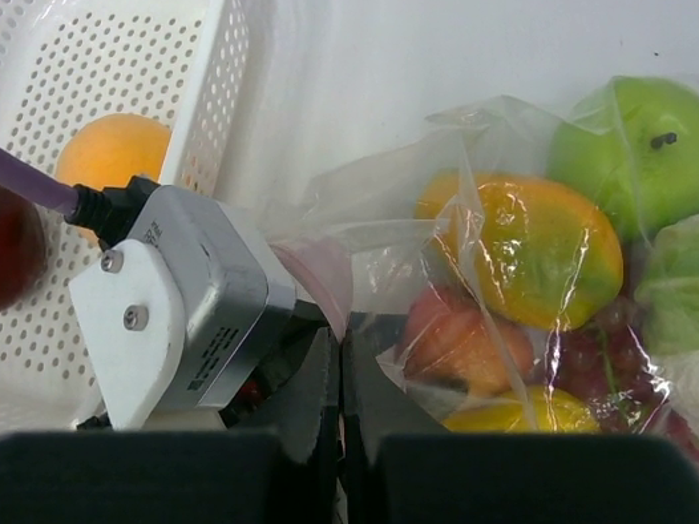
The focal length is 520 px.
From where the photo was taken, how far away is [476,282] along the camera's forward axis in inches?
9.28

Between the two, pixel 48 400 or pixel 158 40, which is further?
pixel 158 40

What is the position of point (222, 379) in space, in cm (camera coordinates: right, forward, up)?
(-3.1, 12.7, -2.9)

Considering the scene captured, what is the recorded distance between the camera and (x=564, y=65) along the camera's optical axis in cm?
32.2

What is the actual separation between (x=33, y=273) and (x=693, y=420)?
377mm

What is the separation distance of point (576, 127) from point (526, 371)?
0.391ft

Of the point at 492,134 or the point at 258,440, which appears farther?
the point at 492,134

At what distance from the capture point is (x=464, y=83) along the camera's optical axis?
333 mm

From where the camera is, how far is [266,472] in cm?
3.6

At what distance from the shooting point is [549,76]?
1.058ft

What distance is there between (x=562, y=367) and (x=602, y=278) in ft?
0.149

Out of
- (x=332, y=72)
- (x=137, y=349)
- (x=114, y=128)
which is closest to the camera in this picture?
(x=137, y=349)

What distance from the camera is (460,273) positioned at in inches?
9.53

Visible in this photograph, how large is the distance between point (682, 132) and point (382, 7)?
21.1 centimetres

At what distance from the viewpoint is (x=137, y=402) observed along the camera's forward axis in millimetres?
113

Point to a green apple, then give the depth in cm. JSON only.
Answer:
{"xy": [637, 153], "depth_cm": 23.4}

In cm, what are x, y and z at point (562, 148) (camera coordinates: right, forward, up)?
(10.3, 25.2, 5.5)

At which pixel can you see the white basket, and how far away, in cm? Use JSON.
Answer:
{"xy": [229, 71], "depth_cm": 32.3}

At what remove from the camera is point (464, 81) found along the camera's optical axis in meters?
0.333
